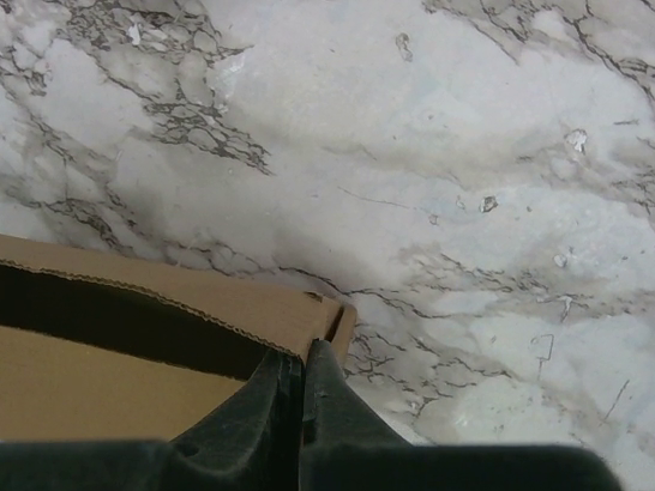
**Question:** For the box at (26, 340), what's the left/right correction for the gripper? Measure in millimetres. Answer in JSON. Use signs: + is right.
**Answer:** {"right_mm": -96}

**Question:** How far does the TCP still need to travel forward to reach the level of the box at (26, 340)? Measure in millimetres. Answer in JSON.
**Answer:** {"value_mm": 17}

